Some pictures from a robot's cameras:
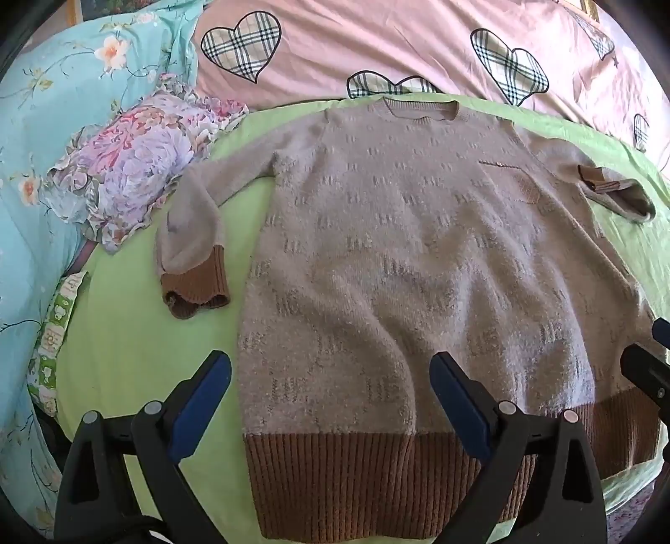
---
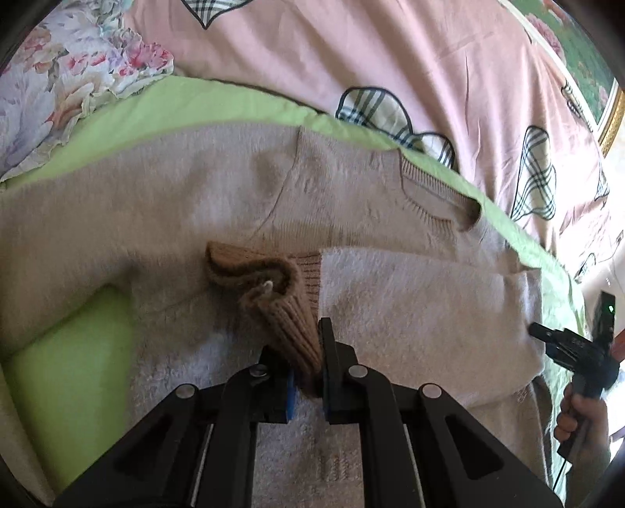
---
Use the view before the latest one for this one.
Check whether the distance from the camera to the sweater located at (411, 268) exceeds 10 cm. Yes
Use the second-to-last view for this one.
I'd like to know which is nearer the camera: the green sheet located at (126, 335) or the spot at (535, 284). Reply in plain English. The nearer one is the spot at (535, 284).
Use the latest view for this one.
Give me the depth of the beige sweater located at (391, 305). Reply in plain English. Approximately 14.5 cm.
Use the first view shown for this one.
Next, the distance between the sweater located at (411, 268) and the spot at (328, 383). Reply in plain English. It's about 11.3 cm.
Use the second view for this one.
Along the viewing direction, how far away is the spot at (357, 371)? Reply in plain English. I'd estimate 7.6 cm.
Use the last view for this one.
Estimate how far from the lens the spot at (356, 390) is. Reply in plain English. Somewhere near 7.1 cm.
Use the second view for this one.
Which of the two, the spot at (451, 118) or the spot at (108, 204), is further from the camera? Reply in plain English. It would be the spot at (451, 118).
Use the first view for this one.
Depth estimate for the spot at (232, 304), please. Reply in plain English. Approximately 22.7 cm.
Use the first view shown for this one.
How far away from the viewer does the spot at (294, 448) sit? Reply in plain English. Depth: 13.8 cm.
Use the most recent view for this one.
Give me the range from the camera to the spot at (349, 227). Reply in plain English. 17.6 cm or so.
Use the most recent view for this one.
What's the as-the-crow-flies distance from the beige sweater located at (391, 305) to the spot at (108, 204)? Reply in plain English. Around 19.8 cm, point to point.
